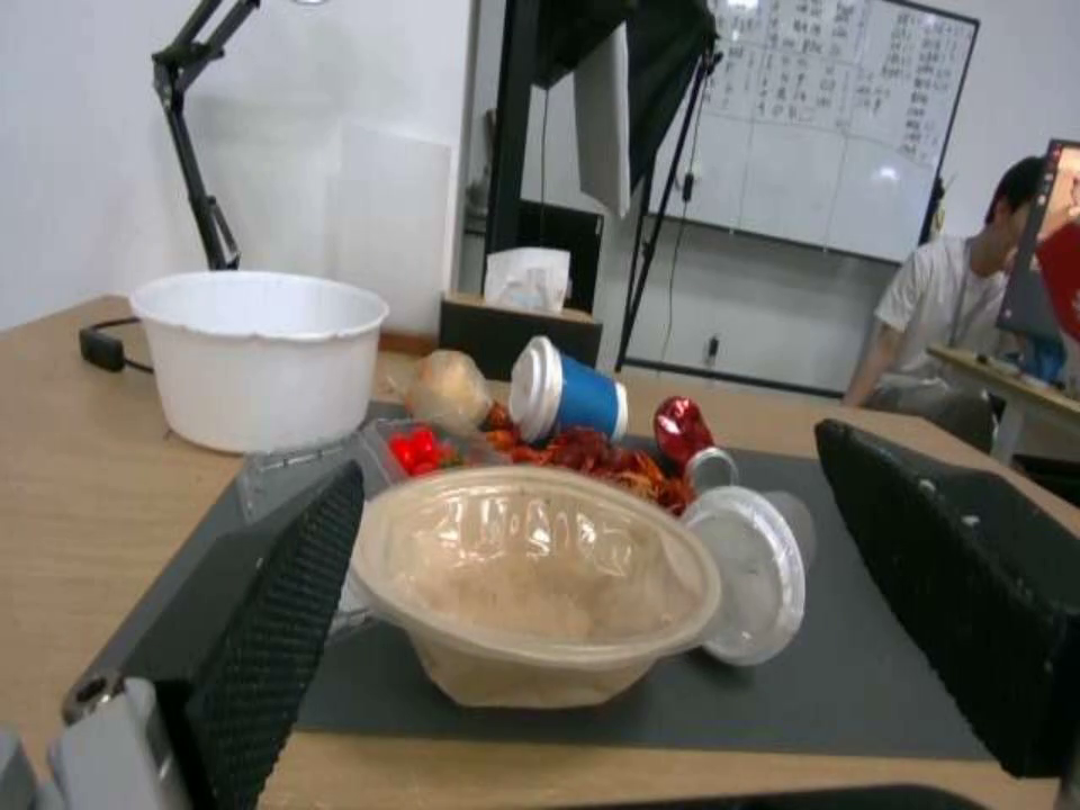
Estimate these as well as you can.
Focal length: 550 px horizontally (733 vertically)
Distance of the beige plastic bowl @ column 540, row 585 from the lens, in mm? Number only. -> 336
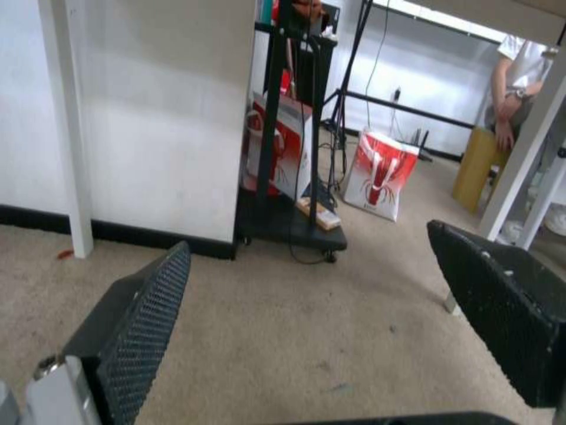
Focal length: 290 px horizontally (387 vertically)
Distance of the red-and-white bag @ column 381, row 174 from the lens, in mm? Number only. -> 1398
